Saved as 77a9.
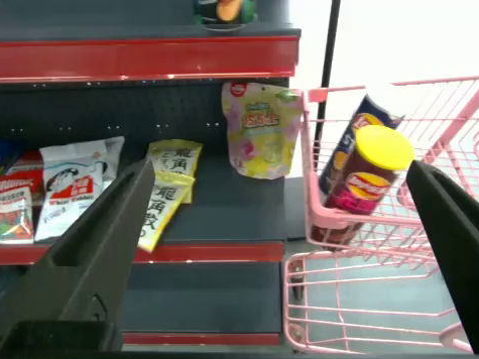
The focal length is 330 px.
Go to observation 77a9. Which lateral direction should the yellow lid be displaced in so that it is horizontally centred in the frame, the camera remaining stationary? left
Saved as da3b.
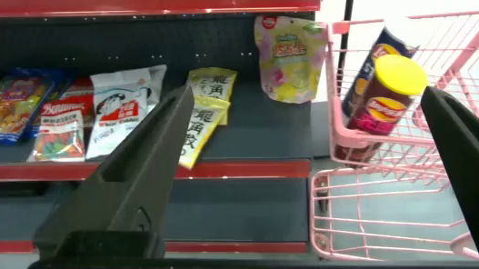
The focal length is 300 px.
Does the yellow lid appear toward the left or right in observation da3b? right
